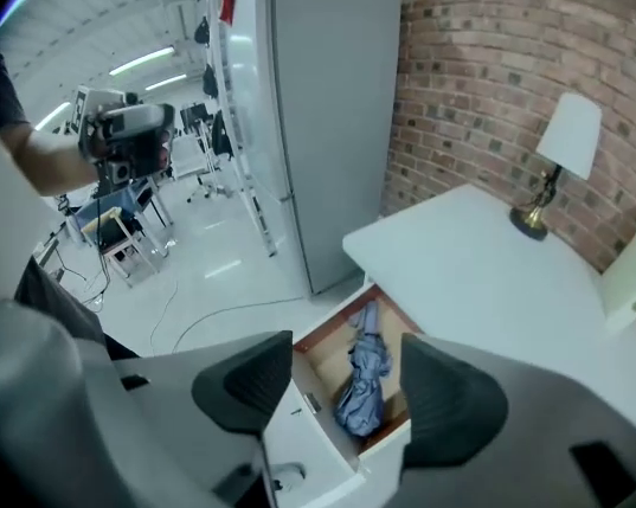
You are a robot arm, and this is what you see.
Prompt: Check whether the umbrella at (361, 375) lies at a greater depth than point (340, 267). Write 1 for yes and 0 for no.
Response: 0

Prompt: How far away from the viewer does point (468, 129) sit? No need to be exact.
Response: 16 inches or so.

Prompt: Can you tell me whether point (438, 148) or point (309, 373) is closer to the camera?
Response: Going with point (309, 373).

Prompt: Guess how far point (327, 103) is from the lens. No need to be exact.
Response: Roughly 18 inches from the viewpoint.

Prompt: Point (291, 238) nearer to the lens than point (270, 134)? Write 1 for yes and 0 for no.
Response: 0

